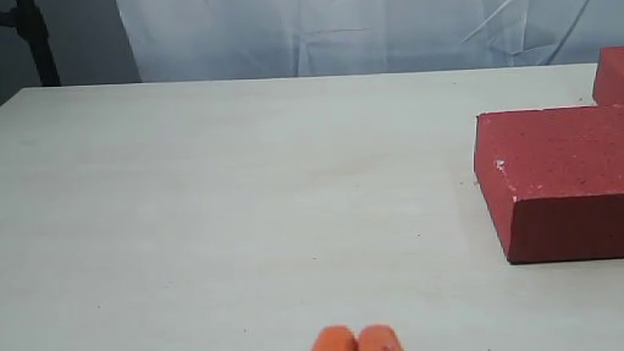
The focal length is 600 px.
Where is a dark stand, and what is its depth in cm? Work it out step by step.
Location: (27, 14)
Edges: (4, 26), (40, 13)
Apparent size = √((40 − 4)² + (26 − 13)²) = 38 px
Physical size ≈ 4.4 cm
Depth = focal length × physical size ÷ apparent size = 600 × 4.4 ÷ 38 = 69.5 cm
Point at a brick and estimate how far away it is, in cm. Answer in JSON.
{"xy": [620, 180], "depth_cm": 36.8}
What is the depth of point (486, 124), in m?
0.440
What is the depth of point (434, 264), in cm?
39.2
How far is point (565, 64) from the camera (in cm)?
69.3
